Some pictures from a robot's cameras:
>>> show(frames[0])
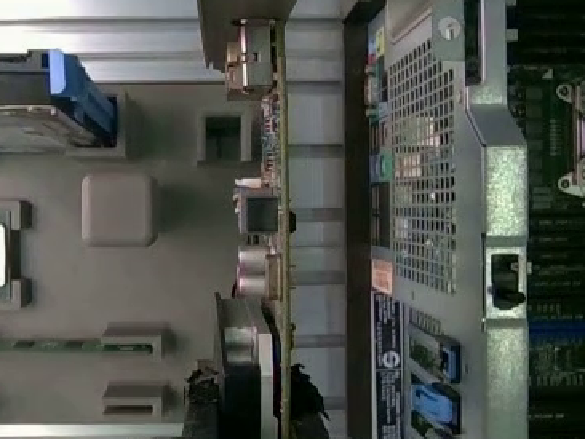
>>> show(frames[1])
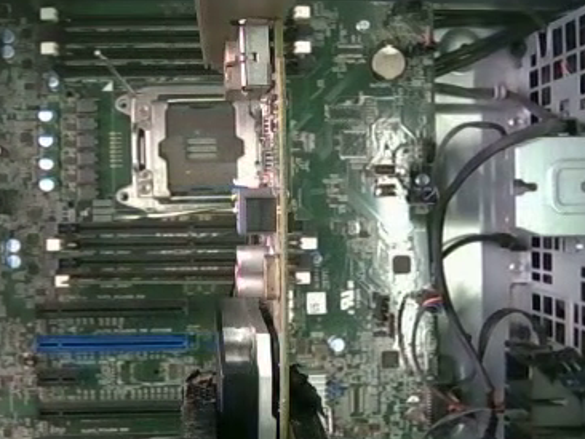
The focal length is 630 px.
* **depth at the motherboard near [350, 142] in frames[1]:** 390 mm.
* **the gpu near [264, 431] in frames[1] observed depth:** 131 mm.
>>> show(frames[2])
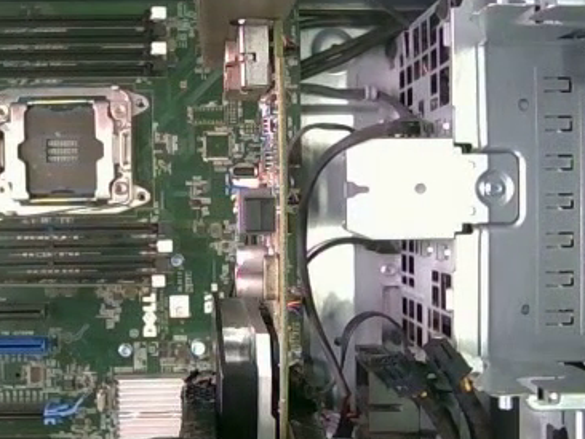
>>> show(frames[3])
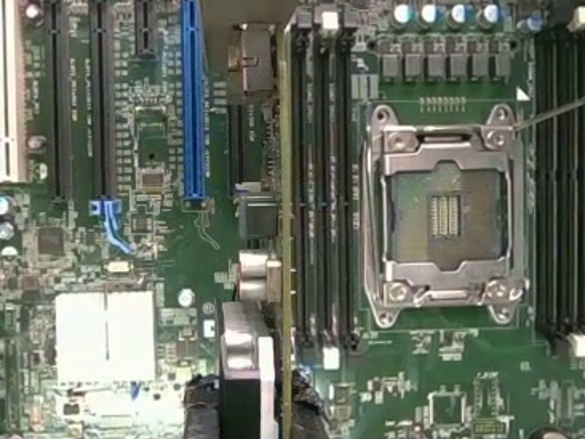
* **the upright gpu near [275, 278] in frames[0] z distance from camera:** 149 mm.
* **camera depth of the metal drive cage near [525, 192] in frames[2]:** 321 mm.
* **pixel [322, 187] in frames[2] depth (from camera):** 394 mm.
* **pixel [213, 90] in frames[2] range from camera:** 377 mm.
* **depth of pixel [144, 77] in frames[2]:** 369 mm.
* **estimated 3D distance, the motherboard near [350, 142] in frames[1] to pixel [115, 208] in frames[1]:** 148 mm.
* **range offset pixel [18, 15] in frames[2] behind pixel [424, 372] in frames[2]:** 48 mm.
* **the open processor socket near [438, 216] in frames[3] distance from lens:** 301 mm.
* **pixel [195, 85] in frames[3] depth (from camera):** 281 mm.
